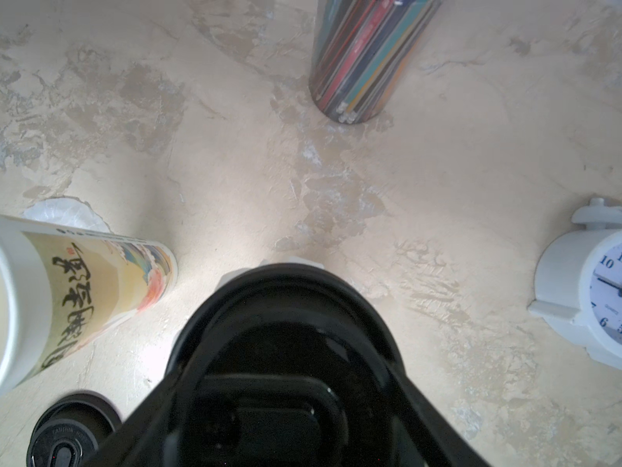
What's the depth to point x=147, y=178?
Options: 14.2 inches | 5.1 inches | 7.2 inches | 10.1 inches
10.1 inches
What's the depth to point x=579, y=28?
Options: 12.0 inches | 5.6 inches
12.0 inches
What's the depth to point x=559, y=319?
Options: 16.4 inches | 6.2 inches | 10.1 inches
10.1 inches
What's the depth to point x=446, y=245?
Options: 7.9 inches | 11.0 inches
11.0 inches
